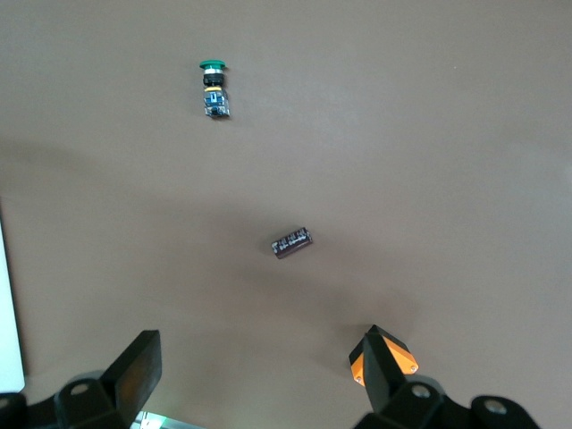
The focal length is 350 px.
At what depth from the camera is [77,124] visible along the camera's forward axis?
55.4cm

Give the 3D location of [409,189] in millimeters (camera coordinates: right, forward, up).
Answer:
(195, 555, 43)

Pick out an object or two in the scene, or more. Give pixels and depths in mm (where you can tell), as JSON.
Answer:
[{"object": "orange box", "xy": [405, 359]}, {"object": "green-capped button", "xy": [212, 86], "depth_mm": 510}, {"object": "dark cylinder", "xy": [291, 243], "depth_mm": 554}]

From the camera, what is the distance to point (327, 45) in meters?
0.522

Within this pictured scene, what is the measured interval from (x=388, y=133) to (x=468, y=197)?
16.7 cm

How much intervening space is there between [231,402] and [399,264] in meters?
0.393

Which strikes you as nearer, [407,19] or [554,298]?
[407,19]

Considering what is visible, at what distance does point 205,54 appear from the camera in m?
0.530

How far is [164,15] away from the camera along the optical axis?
523 millimetres

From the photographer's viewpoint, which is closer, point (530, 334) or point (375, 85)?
point (375, 85)

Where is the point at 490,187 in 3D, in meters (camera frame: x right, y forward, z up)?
(0.324, 0.550, 0.046)

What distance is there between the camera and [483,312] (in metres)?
0.586

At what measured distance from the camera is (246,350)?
61.1 centimetres

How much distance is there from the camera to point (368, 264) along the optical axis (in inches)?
22.75

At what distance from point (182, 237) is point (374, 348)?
1.618ft

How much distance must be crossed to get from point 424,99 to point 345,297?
342 mm

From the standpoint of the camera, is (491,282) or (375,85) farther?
(491,282)

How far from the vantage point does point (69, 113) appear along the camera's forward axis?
1.809ft
